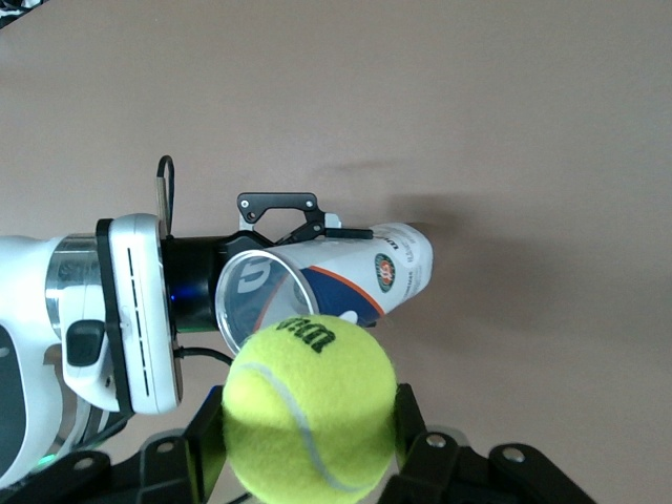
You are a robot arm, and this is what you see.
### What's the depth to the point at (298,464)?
The point at (298,464) sits about 114 millimeters away.

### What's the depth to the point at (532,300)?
The point at (532,300) sits about 347 millimeters away.

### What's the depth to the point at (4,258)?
The point at (4,258) sits about 264 millimeters away.

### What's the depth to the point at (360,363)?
The point at (360,363) sits about 129 millimeters away.

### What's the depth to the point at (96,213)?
The point at (96,213) sits about 708 millimeters away.

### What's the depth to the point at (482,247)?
The point at (482,247) sits about 363 millimeters away.

